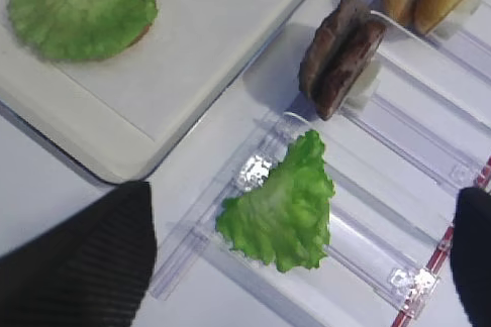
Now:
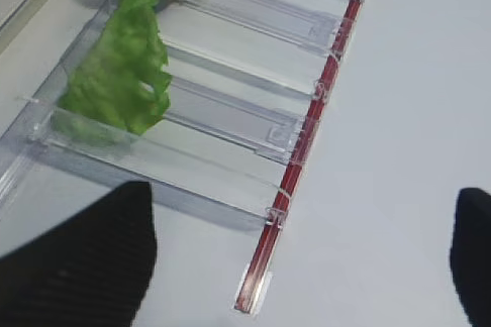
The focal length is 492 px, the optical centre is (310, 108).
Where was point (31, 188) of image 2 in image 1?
[191, 279]
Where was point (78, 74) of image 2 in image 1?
[246, 202]
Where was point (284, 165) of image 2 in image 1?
[397, 310]
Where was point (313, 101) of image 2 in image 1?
[438, 250]
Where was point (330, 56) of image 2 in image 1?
hidden
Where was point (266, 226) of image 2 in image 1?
out of view
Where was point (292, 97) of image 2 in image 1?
[420, 239]
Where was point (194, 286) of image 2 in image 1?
out of view
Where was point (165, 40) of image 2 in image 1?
hidden
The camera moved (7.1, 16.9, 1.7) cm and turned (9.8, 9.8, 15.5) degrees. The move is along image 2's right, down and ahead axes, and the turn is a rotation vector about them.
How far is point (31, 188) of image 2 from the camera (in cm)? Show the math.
In image 1: (191, 279)
Lens distortion: small
Without the rotation = (191, 279) rotated by (-9.8, -9.8, -15.5) degrees = (154, 435)
Shift in y = 435 − 188 = 247 px
Pixels from centre = 435 − 108 = 327 px
Depth = (focal length × move down − pixels from centre × move ahead) / shift = (492 × 16.9 − 327 × 1.7) / 247 = (8314.8 − 555.9) / 247 = 7758.9 / 247 = 31.4 cm
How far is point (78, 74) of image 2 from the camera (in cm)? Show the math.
In image 1: (246, 202)
Lens distortion: small
Without the rotation = (246, 202) rotated by (-9.8, -9.8, -15.5) degrees = (195, 324)
Shift in y = 324 − 74 = 250 px
Pixels from centre = 324 − 108 = 216 px
Depth = (focal length × move down − pixels from centre × move ahead) / shift = (492 × 16.9 − 216 × 1.7) / 250 = (8314.8 − 367.2) / 250 = 7947.6 / 250 = 31.8 cm
